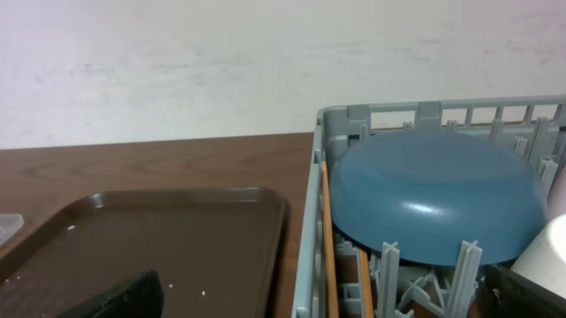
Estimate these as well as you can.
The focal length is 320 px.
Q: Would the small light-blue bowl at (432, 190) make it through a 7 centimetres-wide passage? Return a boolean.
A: False
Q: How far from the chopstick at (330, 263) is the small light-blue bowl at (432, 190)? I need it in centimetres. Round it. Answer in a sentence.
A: The estimated distance from the chopstick at (330, 263) to the small light-blue bowl at (432, 190) is 9 centimetres.
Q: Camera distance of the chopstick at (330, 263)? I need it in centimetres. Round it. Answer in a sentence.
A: The camera sees the chopstick at (330, 263) at a depth of 25 centimetres.
